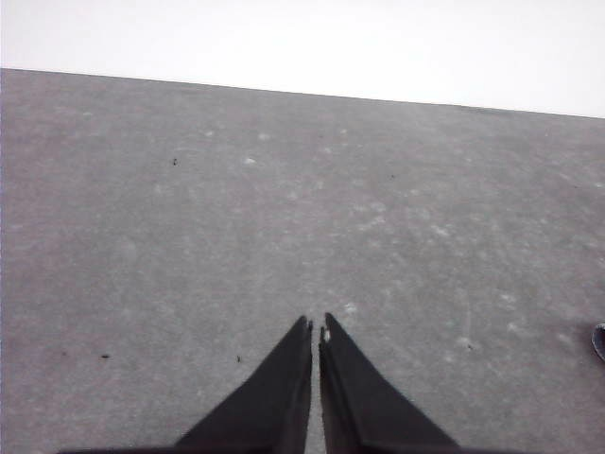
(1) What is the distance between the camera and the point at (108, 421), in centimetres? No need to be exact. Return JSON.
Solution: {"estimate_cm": 21}
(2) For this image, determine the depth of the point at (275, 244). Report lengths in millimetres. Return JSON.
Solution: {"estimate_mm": 350}
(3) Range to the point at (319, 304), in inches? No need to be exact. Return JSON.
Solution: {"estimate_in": 12}
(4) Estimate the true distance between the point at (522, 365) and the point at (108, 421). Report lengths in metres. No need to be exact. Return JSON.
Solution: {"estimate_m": 0.24}
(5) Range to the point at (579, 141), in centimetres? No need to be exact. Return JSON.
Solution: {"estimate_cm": 68}
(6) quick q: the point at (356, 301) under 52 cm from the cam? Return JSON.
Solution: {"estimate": true}
